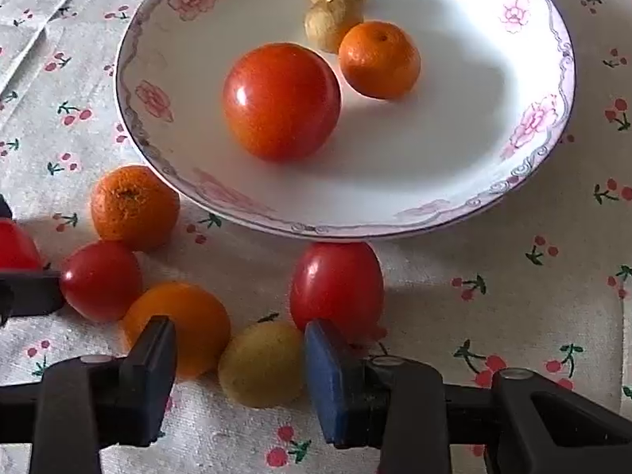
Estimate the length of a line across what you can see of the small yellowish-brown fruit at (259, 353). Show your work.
Physical size ≈ 2.7 cm
Opposite edges: (258, 321), (263, 408)
Apparent size = √((263 − 258)² + (408 − 321)²) = 87 px
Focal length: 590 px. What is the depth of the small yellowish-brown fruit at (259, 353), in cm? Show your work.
Distance = focal length × physical size ÷ apparent size = 590 × 2.7 ÷ 87 = 18.3 cm
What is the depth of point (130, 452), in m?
0.182
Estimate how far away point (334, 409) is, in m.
0.097
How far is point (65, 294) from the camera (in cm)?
20.3
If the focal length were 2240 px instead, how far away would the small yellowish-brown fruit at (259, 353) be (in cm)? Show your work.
Distance = focal length × physical size ÷ apparent size = 2240 × 2.7 ÷ 87 = 69.5 cm
